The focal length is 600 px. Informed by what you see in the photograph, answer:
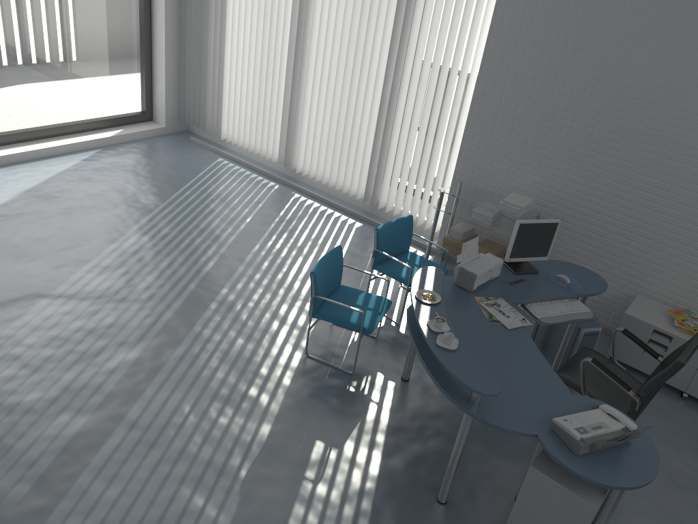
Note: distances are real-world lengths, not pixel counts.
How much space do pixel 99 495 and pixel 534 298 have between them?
2.94 meters

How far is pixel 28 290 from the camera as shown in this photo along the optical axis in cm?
467

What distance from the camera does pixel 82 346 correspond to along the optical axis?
4.21 metres

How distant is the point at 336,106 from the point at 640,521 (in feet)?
15.7

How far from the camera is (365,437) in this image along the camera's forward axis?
3.85 meters

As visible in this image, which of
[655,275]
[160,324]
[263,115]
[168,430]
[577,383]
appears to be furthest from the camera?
[263,115]

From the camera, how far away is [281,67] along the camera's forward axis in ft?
22.3

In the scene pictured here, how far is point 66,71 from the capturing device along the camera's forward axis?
23.1 ft

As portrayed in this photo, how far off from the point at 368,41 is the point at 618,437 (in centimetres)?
449

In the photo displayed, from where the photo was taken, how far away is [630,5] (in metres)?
4.49

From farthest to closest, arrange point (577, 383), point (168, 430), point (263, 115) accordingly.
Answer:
point (263, 115) → point (577, 383) → point (168, 430)

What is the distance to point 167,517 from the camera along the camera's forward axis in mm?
3154

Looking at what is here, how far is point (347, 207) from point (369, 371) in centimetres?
286

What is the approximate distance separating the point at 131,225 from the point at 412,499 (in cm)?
379

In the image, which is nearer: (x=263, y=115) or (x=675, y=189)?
(x=675, y=189)

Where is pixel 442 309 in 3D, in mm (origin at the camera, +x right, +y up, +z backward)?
(560, -283, -3610)

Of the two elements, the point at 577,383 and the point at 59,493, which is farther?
the point at 577,383

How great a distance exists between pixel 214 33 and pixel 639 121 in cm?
492

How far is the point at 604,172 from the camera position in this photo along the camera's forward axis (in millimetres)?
4969

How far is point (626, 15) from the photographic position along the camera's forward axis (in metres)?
4.52

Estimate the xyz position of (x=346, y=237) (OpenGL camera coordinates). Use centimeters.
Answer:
(-2, 26, -625)

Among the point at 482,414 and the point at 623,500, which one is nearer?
the point at 482,414

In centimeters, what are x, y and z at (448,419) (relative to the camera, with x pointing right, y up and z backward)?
(68, -107, -411)
